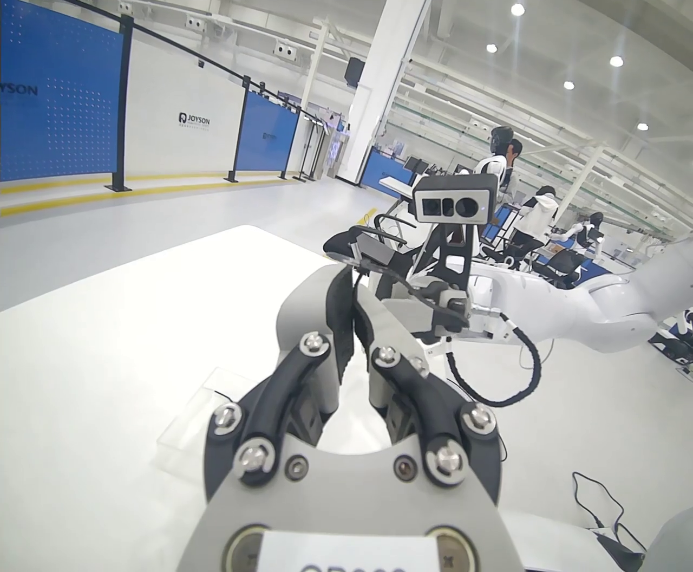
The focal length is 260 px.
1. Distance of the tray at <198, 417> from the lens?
~0.27 meters
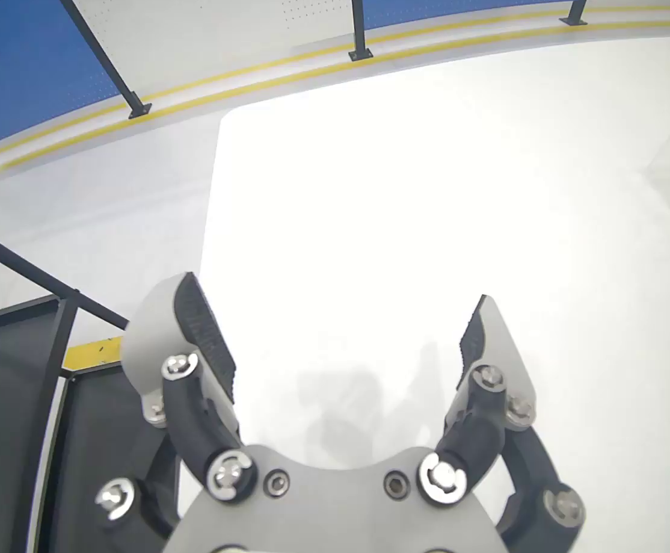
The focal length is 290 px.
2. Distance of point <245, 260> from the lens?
~0.25 meters
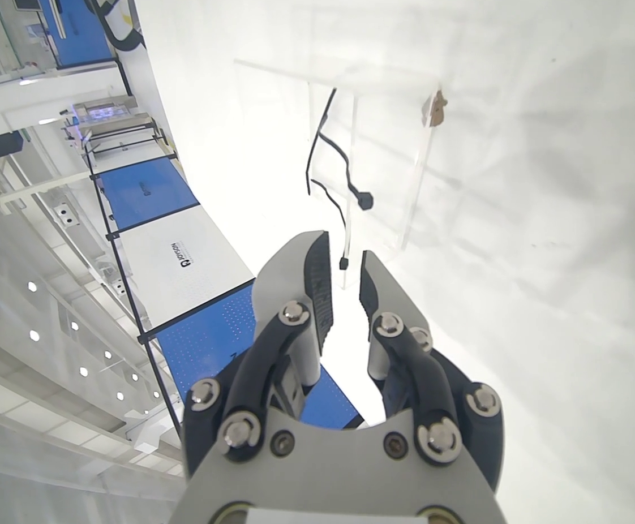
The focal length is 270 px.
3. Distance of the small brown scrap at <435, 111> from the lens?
~0.10 meters
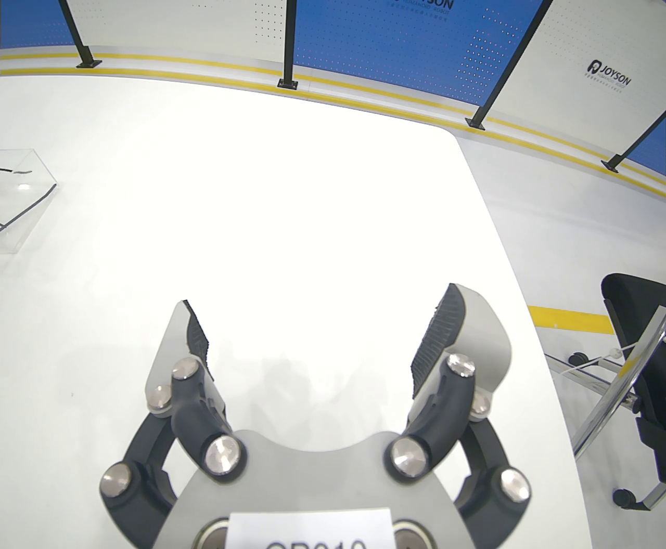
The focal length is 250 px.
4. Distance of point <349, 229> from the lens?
~0.29 meters
